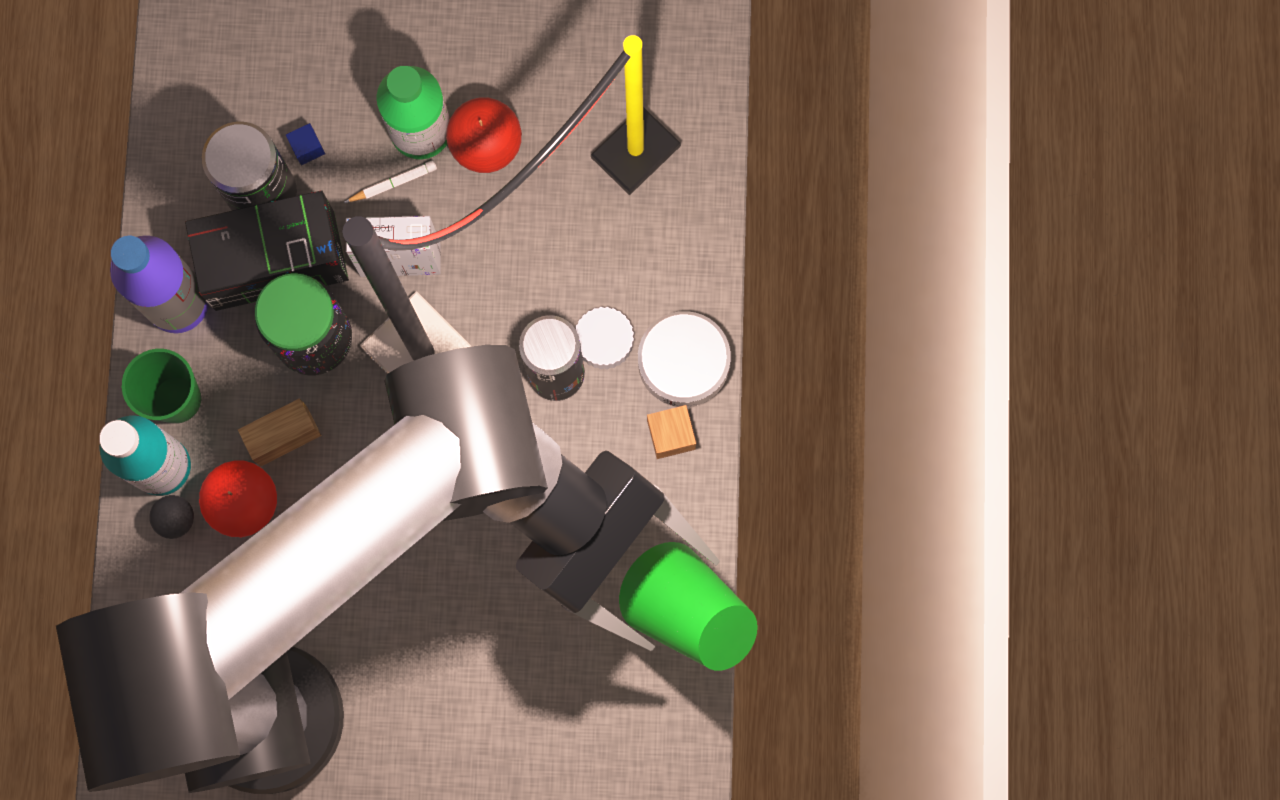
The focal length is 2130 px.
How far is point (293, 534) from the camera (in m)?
1.489
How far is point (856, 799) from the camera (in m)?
2.806
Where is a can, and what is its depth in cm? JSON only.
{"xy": [684, 359], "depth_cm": 194.2}
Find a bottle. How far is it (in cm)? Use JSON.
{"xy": [413, 111], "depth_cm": 190.6}
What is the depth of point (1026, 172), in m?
2.957
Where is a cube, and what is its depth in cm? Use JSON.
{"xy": [671, 432], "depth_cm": 192.9}
